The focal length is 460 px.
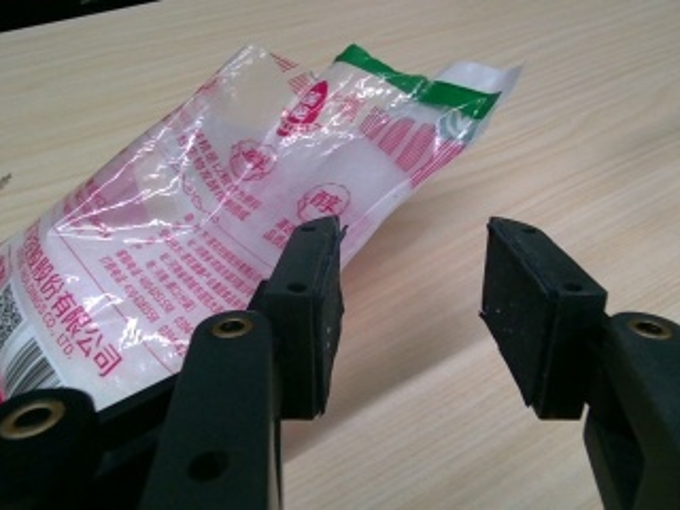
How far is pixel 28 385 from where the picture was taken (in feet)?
0.473

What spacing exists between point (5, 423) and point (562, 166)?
10.14 inches

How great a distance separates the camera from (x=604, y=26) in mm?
354

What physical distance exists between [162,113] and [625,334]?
30.5 cm

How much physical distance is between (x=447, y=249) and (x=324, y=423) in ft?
0.317

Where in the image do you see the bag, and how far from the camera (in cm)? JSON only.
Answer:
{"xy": [196, 224], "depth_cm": 17.3}

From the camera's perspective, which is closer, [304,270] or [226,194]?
[304,270]

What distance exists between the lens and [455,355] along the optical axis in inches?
6.98

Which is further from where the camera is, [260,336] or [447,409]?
[447,409]

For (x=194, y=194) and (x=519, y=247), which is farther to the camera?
(x=194, y=194)

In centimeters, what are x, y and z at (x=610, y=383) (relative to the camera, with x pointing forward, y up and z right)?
(6.8, -2.0, 4.2)

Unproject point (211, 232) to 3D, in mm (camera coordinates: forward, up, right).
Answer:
(171, 8, -46)

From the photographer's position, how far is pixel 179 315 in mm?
147

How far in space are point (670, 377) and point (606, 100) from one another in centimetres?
28.6

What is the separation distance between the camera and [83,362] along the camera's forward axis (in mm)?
141

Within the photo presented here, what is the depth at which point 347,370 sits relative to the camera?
0.582 ft

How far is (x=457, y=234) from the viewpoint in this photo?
8.61 inches

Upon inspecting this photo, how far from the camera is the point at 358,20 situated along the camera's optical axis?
1.255ft
